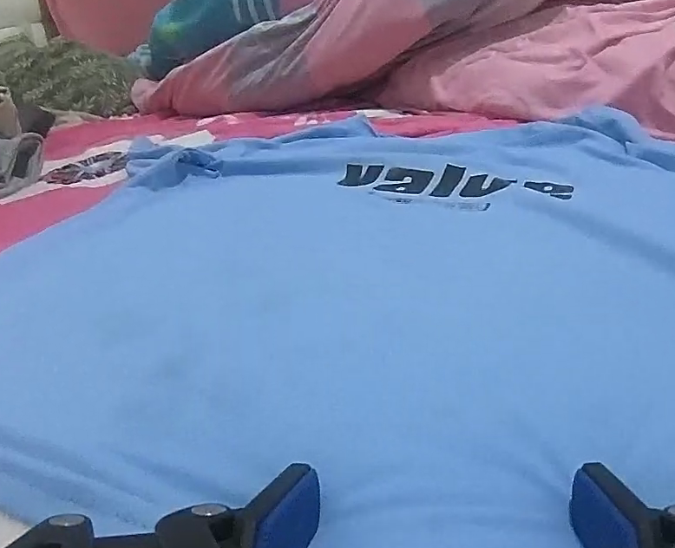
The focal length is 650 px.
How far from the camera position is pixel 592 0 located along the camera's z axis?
2.543 feet

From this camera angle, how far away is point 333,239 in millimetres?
336

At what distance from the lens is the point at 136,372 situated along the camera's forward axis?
8.47 inches

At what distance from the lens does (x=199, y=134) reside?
72.8cm

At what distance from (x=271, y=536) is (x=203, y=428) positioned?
0.080 meters

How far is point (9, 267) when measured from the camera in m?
0.339

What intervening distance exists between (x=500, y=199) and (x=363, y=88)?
20.18 inches

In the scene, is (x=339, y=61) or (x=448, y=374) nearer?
(x=448, y=374)

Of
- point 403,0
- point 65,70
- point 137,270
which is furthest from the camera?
point 65,70

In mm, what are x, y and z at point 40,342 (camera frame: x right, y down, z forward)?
(-123, 25, 246)

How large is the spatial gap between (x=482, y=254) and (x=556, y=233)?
0.051 m

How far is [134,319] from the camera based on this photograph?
26.0cm

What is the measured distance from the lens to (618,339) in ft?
0.662

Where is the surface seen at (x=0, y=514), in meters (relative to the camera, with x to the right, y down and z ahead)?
(-0.096, 0.063, 0.154)

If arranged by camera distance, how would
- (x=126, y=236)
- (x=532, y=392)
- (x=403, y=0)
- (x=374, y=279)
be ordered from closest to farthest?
(x=532, y=392) < (x=374, y=279) < (x=126, y=236) < (x=403, y=0)

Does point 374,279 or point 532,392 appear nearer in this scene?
point 532,392

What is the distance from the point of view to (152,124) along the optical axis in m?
0.914

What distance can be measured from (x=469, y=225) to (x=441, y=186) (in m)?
0.094

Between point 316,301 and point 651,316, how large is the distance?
129 mm

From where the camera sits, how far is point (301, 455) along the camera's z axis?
0.165m

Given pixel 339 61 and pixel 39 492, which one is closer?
pixel 39 492

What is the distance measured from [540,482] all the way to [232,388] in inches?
3.94

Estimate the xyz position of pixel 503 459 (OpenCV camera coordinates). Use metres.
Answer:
(0.041, 0.046, 0.153)
